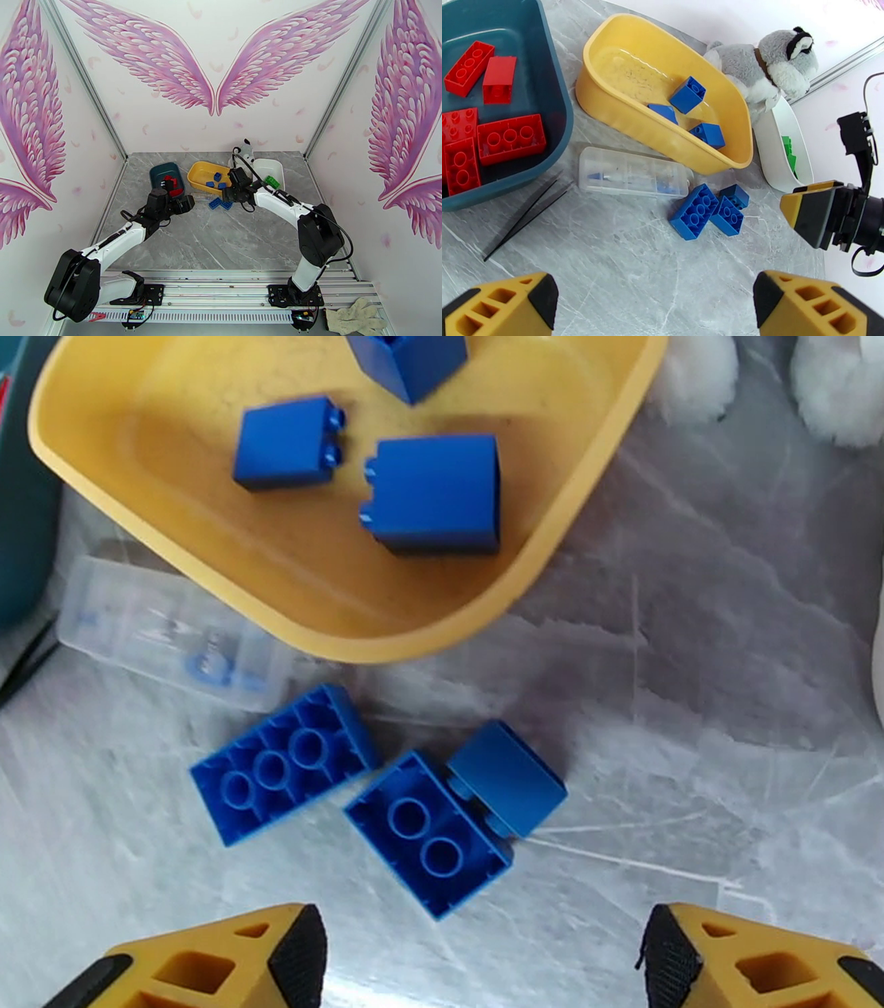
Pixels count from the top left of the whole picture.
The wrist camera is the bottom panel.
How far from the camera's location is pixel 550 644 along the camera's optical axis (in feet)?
0.628

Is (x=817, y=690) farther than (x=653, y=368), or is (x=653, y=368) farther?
(x=817, y=690)

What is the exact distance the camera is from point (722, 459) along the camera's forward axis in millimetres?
185

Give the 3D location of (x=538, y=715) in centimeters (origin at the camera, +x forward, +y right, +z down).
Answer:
(19.0, 3.2, 1.5)

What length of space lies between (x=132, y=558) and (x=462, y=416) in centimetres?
16.0

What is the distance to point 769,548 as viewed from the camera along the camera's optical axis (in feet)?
0.588

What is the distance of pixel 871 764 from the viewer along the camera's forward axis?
0.165 metres

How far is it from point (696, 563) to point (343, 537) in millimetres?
129

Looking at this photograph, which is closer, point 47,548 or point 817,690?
point 817,690

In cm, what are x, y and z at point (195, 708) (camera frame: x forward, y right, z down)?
(21.5, -10.1, 1.5)

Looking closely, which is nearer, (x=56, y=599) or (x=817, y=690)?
(x=817, y=690)

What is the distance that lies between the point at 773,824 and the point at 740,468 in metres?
0.133

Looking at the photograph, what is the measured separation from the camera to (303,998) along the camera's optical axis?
7.7 centimetres

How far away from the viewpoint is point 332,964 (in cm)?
19.6

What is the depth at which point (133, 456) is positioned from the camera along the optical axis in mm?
227

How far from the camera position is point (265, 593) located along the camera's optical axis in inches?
6.49

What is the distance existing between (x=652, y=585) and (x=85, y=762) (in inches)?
10.12
